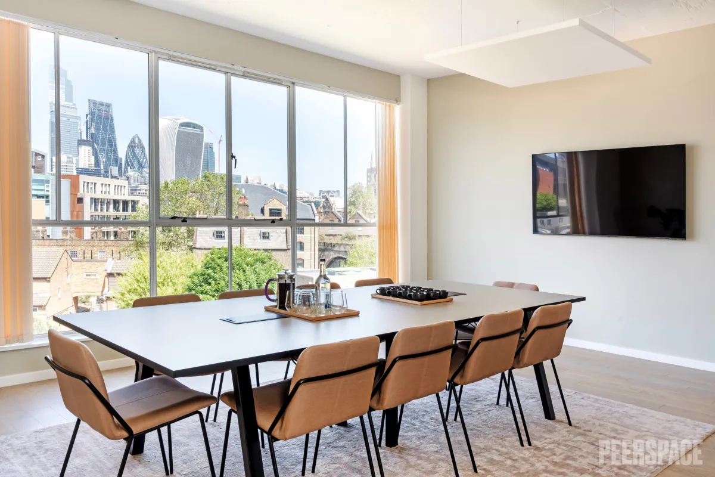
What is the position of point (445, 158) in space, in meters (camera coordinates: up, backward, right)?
(1.05, -7.19, 1.16)

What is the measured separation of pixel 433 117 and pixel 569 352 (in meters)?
3.45

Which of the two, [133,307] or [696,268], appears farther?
[696,268]

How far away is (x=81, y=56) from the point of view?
15.5 feet

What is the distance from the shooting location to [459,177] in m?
7.03

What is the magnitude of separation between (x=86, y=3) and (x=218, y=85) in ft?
4.57

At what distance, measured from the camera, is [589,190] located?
5.78 metres

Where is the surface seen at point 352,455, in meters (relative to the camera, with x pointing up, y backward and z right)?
(-1.23, -3.09, -0.03)

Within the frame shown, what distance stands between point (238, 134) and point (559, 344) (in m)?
3.86

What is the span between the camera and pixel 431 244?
24.3ft

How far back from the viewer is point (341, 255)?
22.2 feet

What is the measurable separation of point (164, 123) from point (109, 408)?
3.63 m

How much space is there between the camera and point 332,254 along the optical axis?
21.9 ft

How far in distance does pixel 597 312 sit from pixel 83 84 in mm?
5488

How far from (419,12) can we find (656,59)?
2.43 metres

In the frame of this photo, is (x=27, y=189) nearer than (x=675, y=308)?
Yes

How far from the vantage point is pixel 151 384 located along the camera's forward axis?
2.76 m

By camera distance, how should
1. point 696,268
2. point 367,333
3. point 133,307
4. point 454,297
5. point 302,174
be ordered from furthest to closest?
point 302,174
point 696,268
point 454,297
point 133,307
point 367,333

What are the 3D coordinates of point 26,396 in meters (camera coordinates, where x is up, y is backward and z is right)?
(-1.19, -4.12, -2.50)

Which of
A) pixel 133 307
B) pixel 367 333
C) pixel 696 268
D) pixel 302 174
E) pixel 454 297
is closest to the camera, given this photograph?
pixel 367 333

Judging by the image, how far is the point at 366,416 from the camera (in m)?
3.74

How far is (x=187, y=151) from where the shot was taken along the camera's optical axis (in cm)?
539

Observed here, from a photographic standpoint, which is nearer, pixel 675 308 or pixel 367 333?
pixel 367 333
